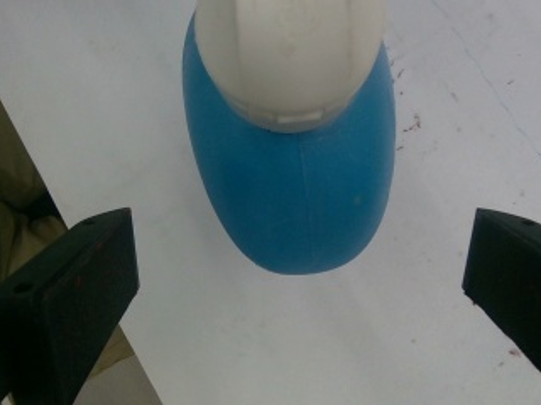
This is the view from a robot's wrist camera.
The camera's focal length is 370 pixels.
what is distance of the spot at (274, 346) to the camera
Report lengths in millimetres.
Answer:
243 millimetres
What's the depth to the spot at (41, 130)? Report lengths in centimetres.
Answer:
25.9 centimetres
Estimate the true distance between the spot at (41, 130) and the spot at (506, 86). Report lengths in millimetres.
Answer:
324 millimetres
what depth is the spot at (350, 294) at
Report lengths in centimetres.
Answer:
24.3 centimetres
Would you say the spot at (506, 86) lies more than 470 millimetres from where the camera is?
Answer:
No
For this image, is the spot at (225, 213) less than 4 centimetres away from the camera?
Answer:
No
